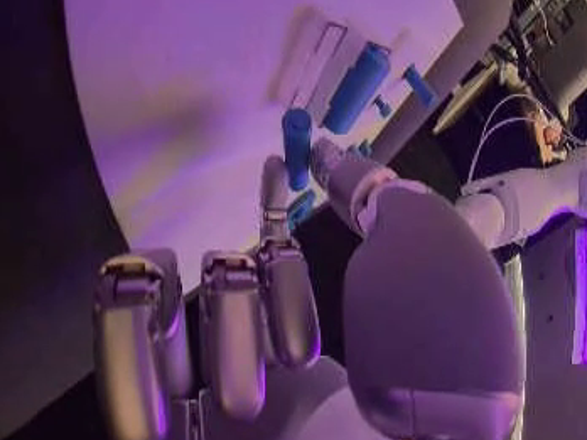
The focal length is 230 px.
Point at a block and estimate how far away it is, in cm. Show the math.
Pixel: (360, 85)
Opposite edges: (341, 79), (373, 99)
Apparent size = √((373 - 341)² + (99 - 79)²) = 38 px
Actual size ≈ 2.6 cm
Distance from the camera = focal length × actual size / apparent size = 230 × 2.6 / 38 = 15.7 cm
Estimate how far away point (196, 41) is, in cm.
7.7
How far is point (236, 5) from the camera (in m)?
0.077
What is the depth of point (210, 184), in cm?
16.1
